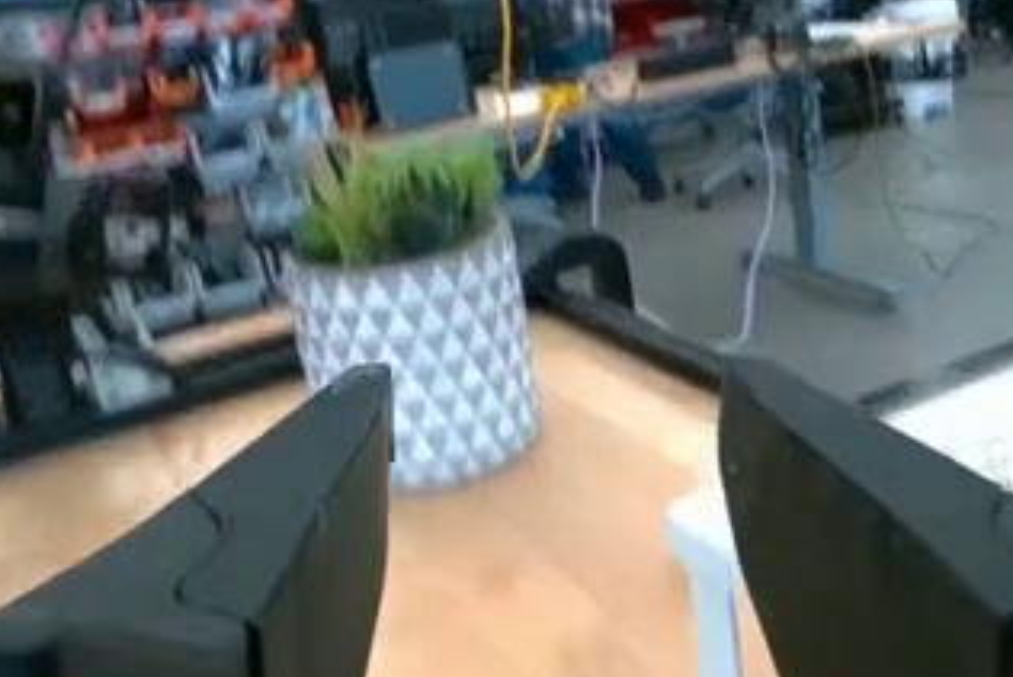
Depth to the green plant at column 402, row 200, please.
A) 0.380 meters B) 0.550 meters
B)
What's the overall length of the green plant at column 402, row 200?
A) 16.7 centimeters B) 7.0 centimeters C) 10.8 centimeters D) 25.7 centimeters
C)
